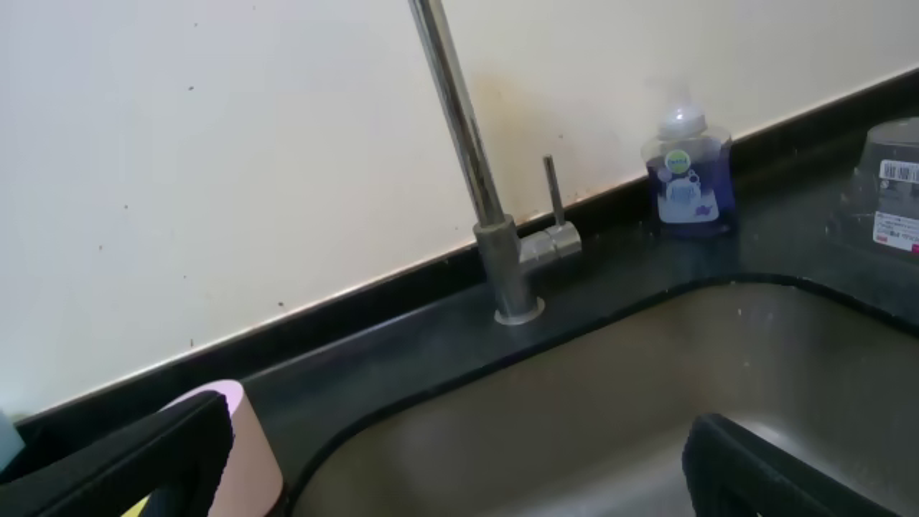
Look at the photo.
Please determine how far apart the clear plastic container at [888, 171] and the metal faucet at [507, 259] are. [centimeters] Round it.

29

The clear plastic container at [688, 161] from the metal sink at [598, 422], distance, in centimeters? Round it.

27

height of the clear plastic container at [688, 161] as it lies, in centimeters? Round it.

12

